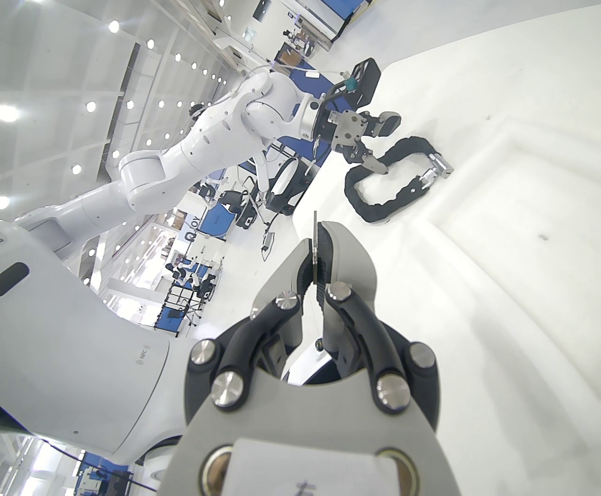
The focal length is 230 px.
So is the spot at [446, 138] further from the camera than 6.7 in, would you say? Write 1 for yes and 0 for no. 1
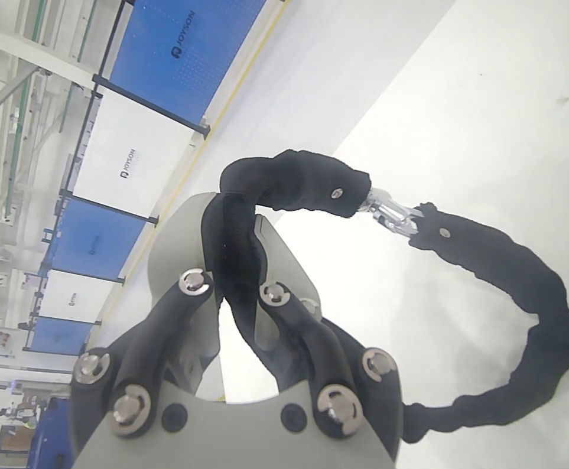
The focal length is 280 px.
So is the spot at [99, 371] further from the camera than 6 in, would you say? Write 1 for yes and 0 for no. 0
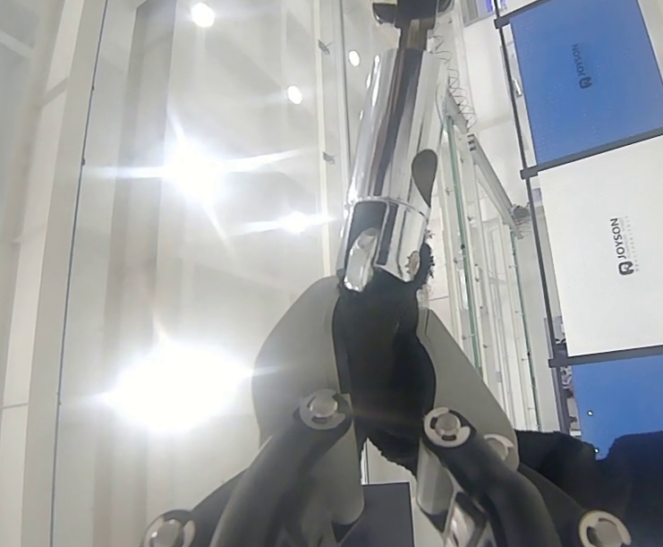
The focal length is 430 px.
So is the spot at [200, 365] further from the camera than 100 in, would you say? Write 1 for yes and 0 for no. 1
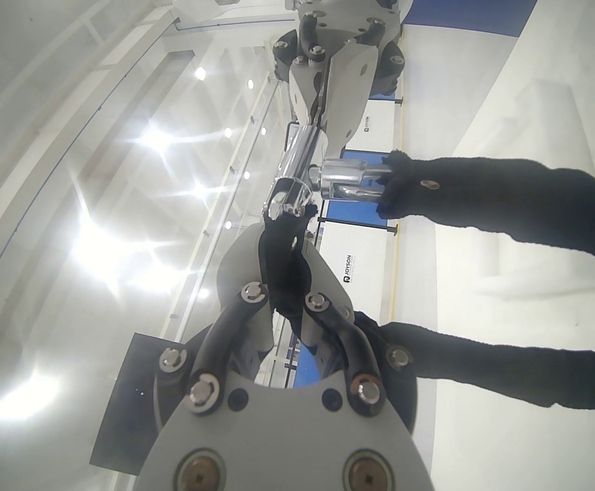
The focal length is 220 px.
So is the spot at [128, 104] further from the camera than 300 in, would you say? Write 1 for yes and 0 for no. 0
